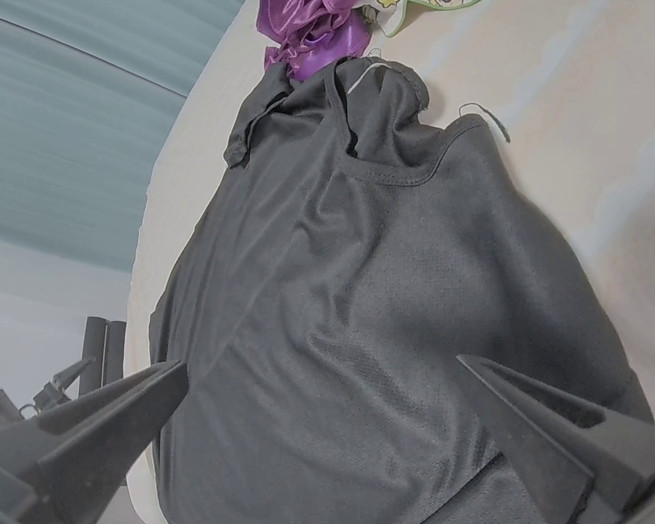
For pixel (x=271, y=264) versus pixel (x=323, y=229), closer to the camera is pixel (x=323, y=229).
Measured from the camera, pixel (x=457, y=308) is 131 mm away.
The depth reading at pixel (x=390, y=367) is 149 mm.
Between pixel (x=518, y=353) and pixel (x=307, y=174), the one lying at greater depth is pixel (x=307, y=174).
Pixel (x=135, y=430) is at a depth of 63 mm.
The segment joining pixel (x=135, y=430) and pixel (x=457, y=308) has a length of 132 mm.
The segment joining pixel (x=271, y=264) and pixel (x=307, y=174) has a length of 85 mm.
